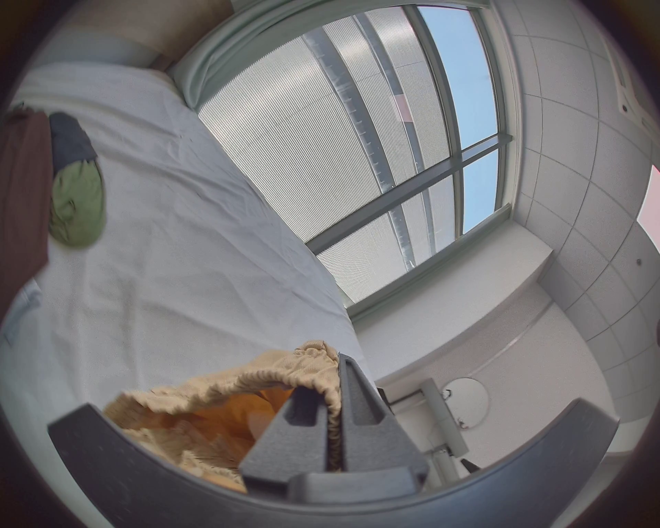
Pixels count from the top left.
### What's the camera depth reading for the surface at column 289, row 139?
96 centimetres.

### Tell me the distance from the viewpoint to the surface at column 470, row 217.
184 centimetres.

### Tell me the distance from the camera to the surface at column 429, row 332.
168 centimetres.

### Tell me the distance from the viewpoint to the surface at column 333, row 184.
128 centimetres.

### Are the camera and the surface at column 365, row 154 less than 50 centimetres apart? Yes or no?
No.

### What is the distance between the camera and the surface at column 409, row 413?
180 centimetres.

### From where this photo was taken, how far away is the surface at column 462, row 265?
186 centimetres.

